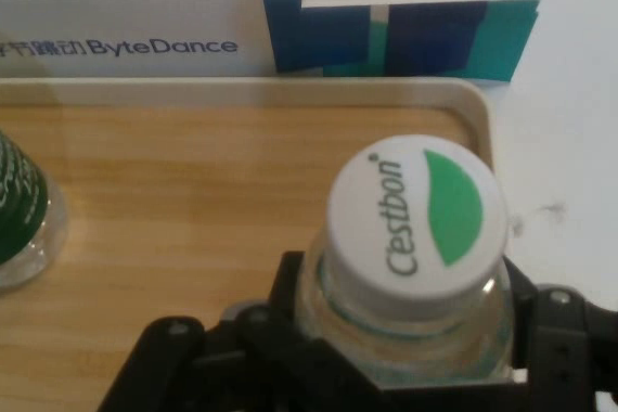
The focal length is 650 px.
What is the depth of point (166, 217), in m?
0.33
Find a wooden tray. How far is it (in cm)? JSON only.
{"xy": [190, 198], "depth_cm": 32.9}
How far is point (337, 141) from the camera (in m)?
0.33
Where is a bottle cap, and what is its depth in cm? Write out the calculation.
Pixel: (416, 215)
Edges: (328, 224), (506, 232)
Size in the image = sqrt((506 - 328)^2 + (232 - 224)^2) = 178 px
True size ≈ 3.4 cm
Depth = focal length * true size / size in the image = 650 * 3.4 / 178 = 12.4 cm
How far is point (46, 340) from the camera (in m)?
0.31
